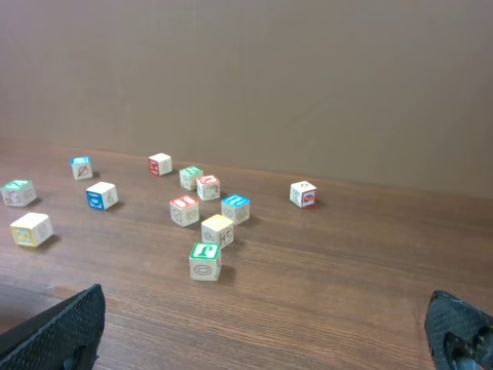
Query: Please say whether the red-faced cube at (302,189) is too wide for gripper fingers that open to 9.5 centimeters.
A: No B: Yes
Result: A
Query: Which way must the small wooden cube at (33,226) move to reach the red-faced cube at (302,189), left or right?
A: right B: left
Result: A
